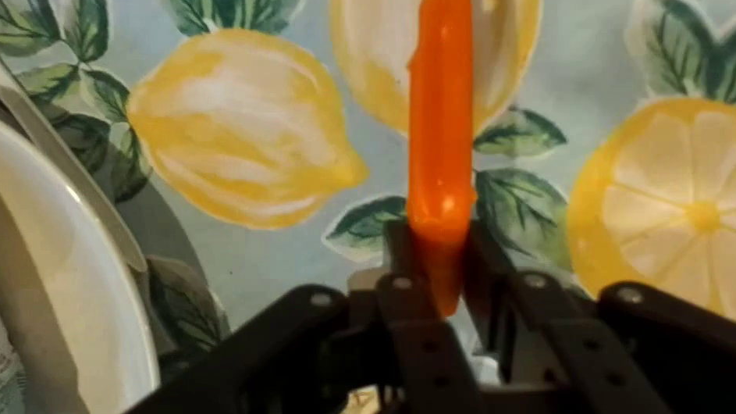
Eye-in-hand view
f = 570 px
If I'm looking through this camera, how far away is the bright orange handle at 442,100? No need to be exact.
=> 6 inches.
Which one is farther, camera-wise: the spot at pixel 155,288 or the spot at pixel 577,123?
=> The spot at pixel 155,288 is further.
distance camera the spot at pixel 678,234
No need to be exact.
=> It's about 8 inches away.
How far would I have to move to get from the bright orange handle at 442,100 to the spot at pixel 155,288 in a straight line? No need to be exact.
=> About 5 inches apart.
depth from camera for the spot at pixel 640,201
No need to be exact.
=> 8 inches from the camera.
